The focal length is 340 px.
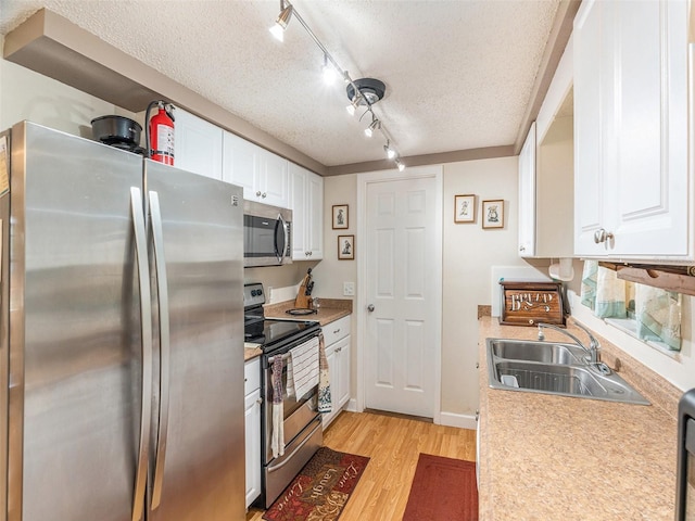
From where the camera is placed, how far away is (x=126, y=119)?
1.39 m

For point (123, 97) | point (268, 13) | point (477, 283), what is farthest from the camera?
point (477, 283)

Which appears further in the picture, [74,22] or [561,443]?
[74,22]

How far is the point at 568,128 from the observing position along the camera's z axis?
161cm

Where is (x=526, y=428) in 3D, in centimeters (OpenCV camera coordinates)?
(55, 52, 104)

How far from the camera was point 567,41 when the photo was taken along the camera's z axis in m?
1.25

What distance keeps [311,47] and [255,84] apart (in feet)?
1.46

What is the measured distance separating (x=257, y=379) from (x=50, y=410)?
1.04 metres

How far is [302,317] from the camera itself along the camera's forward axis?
2.76 metres

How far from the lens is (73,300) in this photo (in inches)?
37.4

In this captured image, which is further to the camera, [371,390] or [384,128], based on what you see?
[371,390]

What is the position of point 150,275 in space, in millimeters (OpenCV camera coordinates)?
(-685, 51, 1166)

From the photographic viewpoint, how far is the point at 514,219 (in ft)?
8.91

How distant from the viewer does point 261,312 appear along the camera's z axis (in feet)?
8.02

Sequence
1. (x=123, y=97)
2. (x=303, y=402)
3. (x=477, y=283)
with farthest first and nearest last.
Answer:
(x=477, y=283)
(x=303, y=402)
(x=123, y=97)

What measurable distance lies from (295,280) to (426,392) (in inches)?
62.4

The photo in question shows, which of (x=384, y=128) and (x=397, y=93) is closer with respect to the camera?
(x=397, y=93)

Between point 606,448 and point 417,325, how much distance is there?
6.86 feet

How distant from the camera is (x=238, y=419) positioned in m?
1.61

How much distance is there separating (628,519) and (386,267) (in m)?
2.49

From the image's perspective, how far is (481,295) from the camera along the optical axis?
2801mm

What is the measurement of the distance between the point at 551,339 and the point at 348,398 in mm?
1837

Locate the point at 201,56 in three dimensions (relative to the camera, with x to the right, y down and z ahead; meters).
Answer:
(-0.64, -0.89, 1.47)
